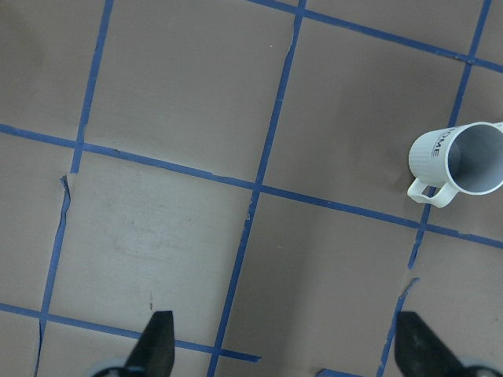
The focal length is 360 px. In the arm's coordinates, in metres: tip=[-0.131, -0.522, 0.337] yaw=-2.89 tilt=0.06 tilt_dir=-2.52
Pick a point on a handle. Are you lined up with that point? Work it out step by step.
Handle: at (442, 198)
Where the gripper would land: (248, 211)
Offset right in the image ≈ 0.225 m
Offset up in the image ≈ 0.024 m
Image right, in the arm's axes = (cos(yaw), sin(yaw)) = (cos(-2.89), sin(-2.89)) = (-0.969, -0.249)
Image up, in the arm's axes = (-sin(yaw), cos(yaw)) = (0.249, -0.969)
Move = offset right × image right + offset up × image up = 0.225 × (-0.969, -0.249) + 0.024 × (0.249, -0.969) = (-0.212, -0.079) m
Target = tip + move = (-0.131, -0.522) + (-0.212, -0.079) = (-0.343, -0.601) m
Length of the move = √((-0.212)² + (-0.079)²) = 0.226 m
Lined up (within 0.02 m)? 0.226 ≥ 0.02, so no
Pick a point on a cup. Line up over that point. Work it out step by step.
Cup: at (457, 160)
Where the gripper would land: (248, 211)
Offset right in the image ≈ 0.291 m
Offset up in the image ≈ 0.067 m
Image right, in the arm's axes = (cos(yaw), sin(yaw)) = (cos(-2.89), sin(-2.89)) = (-0.969, -0.249)
Image up, in the arm's axes = (-sin(yaw), cos(yaw)) = (0.249, -0.969)
Move = offset right × image right + offset up × image up = 0.291 × (-0.969, -0.249) + 0.067 × (0.249, -0.969) = (-0.265, -0.137) m
Target = tip + move = (-0.131, -0.522) + (-0.265, -0.137) = (-0.396, -0.659) m
Length of the move = √((-0.265)² + (-0.137)²) = 0.298 m
Lined up before the move (within 0.02 m)? 0.298 ≥ 0.02, so no
